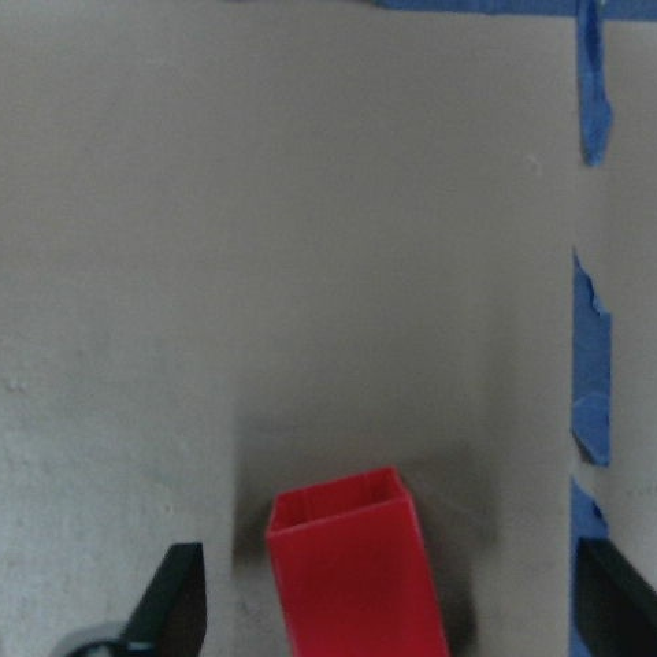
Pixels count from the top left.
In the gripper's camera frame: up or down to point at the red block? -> up
